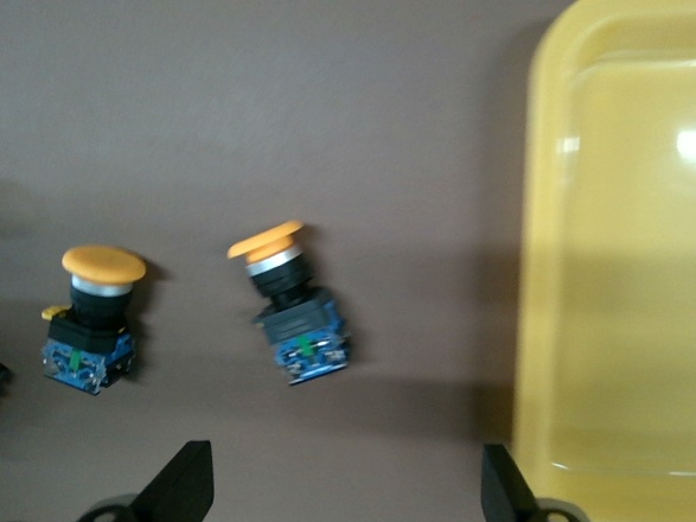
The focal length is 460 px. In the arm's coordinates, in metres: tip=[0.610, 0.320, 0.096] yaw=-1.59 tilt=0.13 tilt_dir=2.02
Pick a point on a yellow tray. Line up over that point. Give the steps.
Yellow tray: at (638, 379)
Going straight down, the gripper lands at: (381, 360)
Offset right in the picture ≈ 0.141 m
Offset up in the picture ≈ -0.006 m
Picture right, in the arm's axes = (cos(yaw), sin(yaw)) = (cos(-1.59), sin(-1.59)) = (-0.019, -1.000)
Picture up, in the arm's axes = (-sin(yaw), cos(yaw)) = (1.000, -0.019)
Move = offset right × picture right + offset up × picture up = 0.141 × (-0.019, -1.000) + (-0.006) × (1.000, -0.019) = (-0.009, -0.141) m
Target = tip + move = (0.610, 0.320) + (-0.009, -0.141) = (0.601, 0.179) m
Distance to move = √((-0.009)² + (-0.141)²) = 0.141 m
Lined up to begin with (within 0.02 m)? 0.141 ≥ 0.02, so no
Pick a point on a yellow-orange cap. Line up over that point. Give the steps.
Yellow-orange cap: at (96, 263)
Going straight down, the gripper lands at: (381, 360)
Offset right in the picture ≈ -0.148 m
Offset up in the picture ≈ 0.058 m
Picture right, in the arm's axes = (cos(yaw), sin(yaw)) = (cos(-1.59), sin(-1.59)) = (-0.019, -1.000)
Picture up, in the arm's axes = (-sin(yaw), cos(yaw)) = (1.000, -0.019)
Move = offset right × picture right + offset up × picture up = -0.148 × (-0.019, -1.000) + 0.058 × (1.000, -0.019) = (0.061, 0.147) m
Target = tip + move = (0.610, 0.320) + (0.061, 0.147) = (0.671, 0.467) m
Distance to move = √(0.061² + 0.147²) = 0.159 m
Lined up to begin with (within 0.02 m)? 0.159 ≥ 0.02, so no
